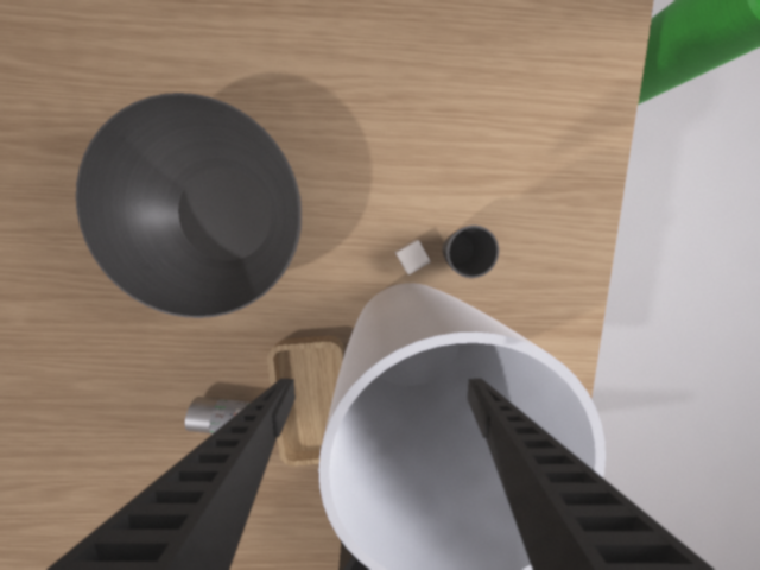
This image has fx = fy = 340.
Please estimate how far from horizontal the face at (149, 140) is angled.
~59 deg
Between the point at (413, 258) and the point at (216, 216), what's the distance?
~193 mm
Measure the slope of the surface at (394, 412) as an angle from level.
~86 deg
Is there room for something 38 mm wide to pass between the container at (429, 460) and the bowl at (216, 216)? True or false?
true
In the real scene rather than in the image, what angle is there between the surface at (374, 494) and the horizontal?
~89 deg
